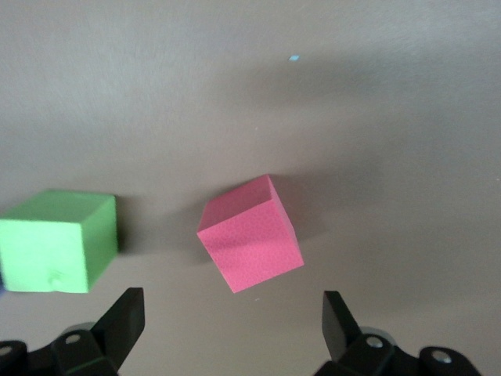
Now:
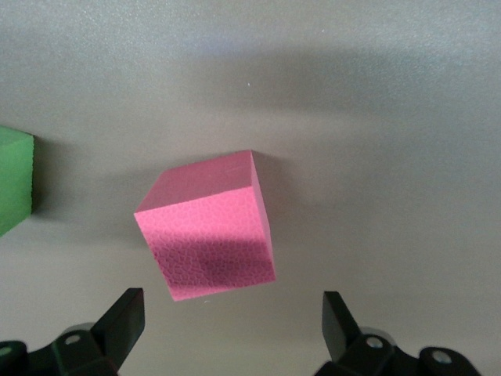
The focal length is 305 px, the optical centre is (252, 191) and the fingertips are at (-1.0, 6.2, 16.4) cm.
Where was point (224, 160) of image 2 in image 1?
[249, 185]
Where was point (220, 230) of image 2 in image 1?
[257, 233]
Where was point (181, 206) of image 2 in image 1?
[227, 222]
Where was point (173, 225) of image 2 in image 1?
[224, 236]
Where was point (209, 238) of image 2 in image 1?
[250, 241]
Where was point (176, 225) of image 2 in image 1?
[226, 235]
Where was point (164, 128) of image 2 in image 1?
[202, 170]
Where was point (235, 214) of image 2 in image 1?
[265, 220]
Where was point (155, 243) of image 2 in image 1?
[214, 251]
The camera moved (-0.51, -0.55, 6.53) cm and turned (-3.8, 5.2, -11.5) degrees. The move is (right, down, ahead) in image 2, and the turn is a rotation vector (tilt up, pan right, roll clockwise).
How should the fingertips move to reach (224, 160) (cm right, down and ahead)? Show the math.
Match in image 1: (249, 185)
Lens distortion: small
With the camera's turn undone = (249, 185) rotated by (3.8, -5.2, 11.5) degrees = (225, 161)
Disparity in x = 225 - 224 = 1 px, too small to triangulate
Depth by eye: about 19.0 cm
Right of the camera = (x - centre x) * depth / focal length = (224 - 252) * 19.0 / 305 = -1.7 cm
Down from the camera = (y - centre y) * depth / focal length = (160 - 191) * 19.0 / 305 = -1.9 cm
From the fingertips = (right, down, depth) - fingertips = (-1.7, -1.9, 19.0) - (-1.0, 6.2, 16.4) = (-0.7, -8.1, 2.6) cm
Between the fingers? no
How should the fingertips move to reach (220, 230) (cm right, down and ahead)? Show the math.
Match in image 1: (257, 233)
Lens distortion: small
With the camera's turn undone = (257, 233) rotated by (3.8, -5.2, 11.5) degrees = (223, 210)
Disparity in y = 210 - 230 = -20 px
Pixels from centre = 210 - 191 = 19 px
Depth = (focal length * move down - pixels from centre * move ahead) / disparity = (305 * (-0.55) - 19 * 6.53) / (-20) = (-167.75 - 124.07) / (-20) = -291.82 / (-20) = 14.6 cm
Right of the camera = (x - centre x) * depth / focal length = (220 - 252) * 14.6 / 305 = -1.5 cm
Down from the camera = (y - centre y) * depth / focal length = (230 - 191) * 14.6 / 305 = 1.9 cm
From the fingertips = (right, down, depth) - fingertips = (-1.5, 1.9, 14.6) - (-1.0, 6.2, 16.4) = (-0.5, -4.3, -1.8) cm
Between the fingers? no
